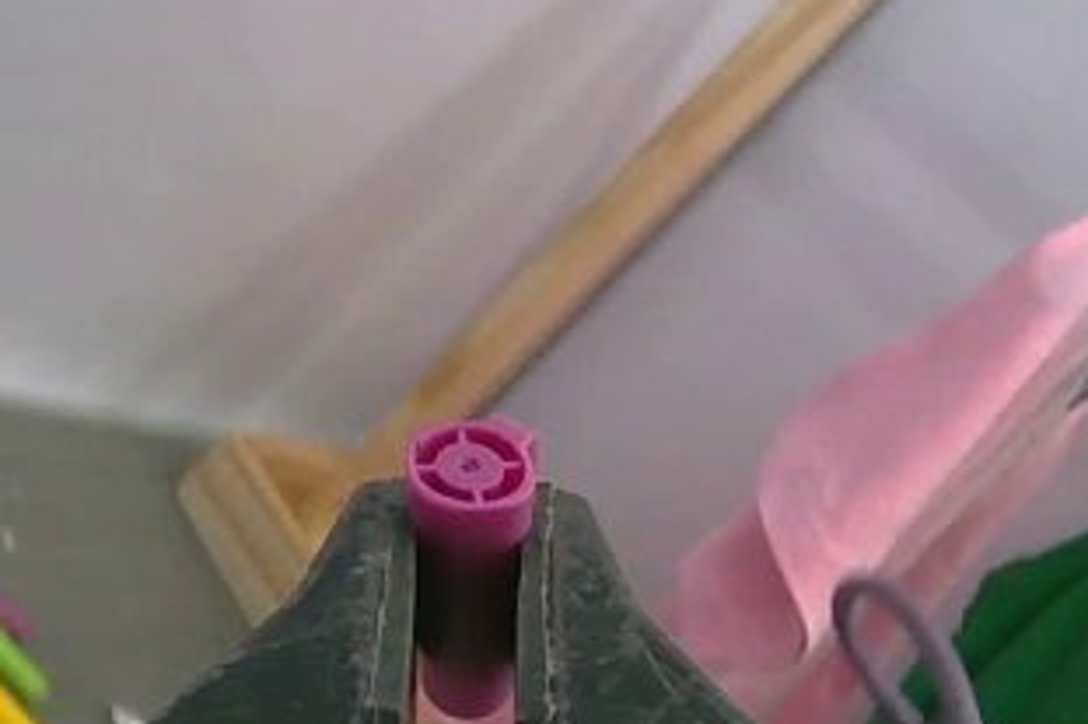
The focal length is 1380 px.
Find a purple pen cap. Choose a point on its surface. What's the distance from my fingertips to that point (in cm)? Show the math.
Where the fingertips would meet: at (456, 518), depth ~ 14.9 cm
Purple pen cap: at (470, 470), depth ~ 12.8 cm
Ahead = object depth - fingertip depth = 12.8 - 14.9 = -2.1 cm
Right of the fingertips ~ 0.2 cm
Down from the fingertips ~ -0.7 cm
Distance = sqrt(ahead**2 + right**2 + down**2) = sqrt((-2.1)**2 + 0.2**2 + (-0.7)**2) = 2.2 cm
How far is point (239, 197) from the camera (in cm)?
79.0
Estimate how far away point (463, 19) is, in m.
0.79
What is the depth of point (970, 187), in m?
0.91
